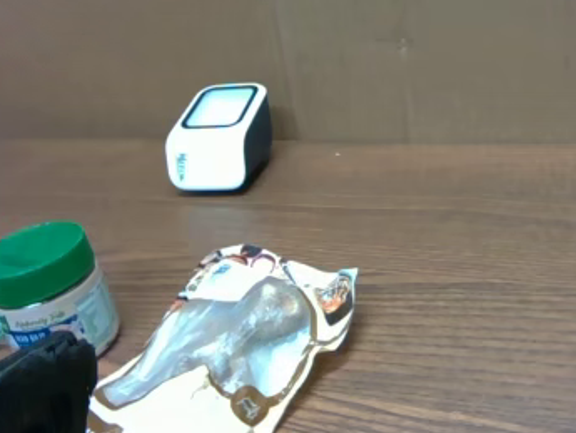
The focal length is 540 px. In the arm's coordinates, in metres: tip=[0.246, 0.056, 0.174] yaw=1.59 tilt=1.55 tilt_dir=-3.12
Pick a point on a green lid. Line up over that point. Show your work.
Green lid: pixel (35, 263)
Where the gripper would land: below the image
Error right in the image ≈ -0.221 m
Error up in the image ≈ 0.202 m
Image right, in the arm's axes = (cos(yaw), sin(yaw)) = (cos(1.59), sin(1.59)) = (-0.019, 1.000)
Image up, in the arm's axes = (-sin(yaw), cos(yaw)) = (-1.000, -0.019)
Move = error right × image right + error up × image up = -0.221 × (-0.019, 1.000) + 0.202 × (-1.000, -0.019) = (-0.198, -0.225) m
New position = tip + move = (0.246, 0.056) + (-0.198, -0.225) = (0.048, -0.169) m
Length of the move = √((-0.198)² + (-0.225)²) = 0.300 m
Lined up before the move (within 0.02 m)? 0.300 ≥ 0.02, so no
